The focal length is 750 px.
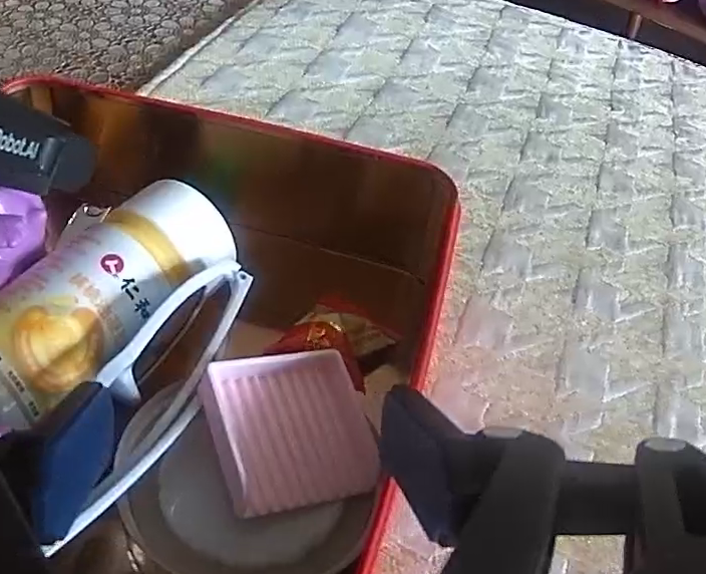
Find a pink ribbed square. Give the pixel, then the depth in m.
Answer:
(290, 435), 0.200 m

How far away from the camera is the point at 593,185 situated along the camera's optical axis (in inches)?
14.65

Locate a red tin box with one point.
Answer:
(436,243)

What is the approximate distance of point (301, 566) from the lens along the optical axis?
0.603 ft

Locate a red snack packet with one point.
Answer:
(326,334)

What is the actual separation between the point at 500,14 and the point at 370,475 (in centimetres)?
37.1

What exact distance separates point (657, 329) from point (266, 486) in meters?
0.195

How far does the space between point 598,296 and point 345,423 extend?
0.514 ft

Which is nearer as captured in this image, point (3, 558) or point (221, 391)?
point (3, 558)

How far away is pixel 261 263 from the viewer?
291 mm

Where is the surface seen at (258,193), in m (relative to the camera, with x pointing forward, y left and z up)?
(0.284, 0.036, 0.036)

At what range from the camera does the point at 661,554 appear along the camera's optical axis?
0.222 ft

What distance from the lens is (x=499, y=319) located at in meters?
0.297

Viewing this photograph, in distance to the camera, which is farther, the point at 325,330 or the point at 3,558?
the point at 325,330

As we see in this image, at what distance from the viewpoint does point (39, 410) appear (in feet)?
0.638

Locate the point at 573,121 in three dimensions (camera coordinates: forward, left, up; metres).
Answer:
(0.413, -0.129, 0.092)

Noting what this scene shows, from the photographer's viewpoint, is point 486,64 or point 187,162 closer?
point 187,162

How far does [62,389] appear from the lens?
200 mm

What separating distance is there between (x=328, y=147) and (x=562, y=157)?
0.575 feet

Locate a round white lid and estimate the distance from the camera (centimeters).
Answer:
[235, 535], 18.7 centimeters

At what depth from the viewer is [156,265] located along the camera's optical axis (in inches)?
9.05
